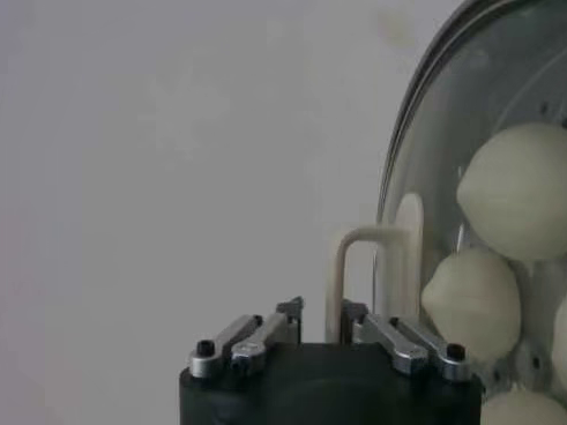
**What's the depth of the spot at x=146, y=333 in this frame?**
51.0 cm

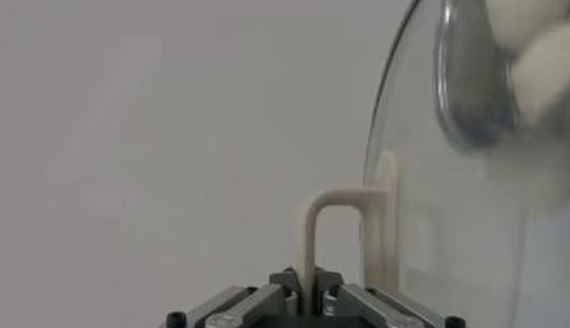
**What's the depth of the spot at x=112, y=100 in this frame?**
61.5 cm

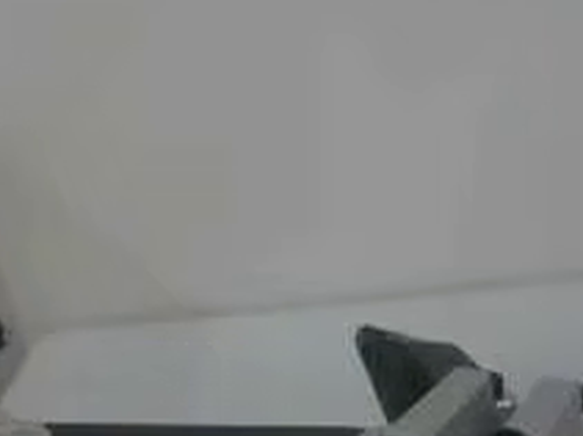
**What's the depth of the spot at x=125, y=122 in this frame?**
71.7 cm

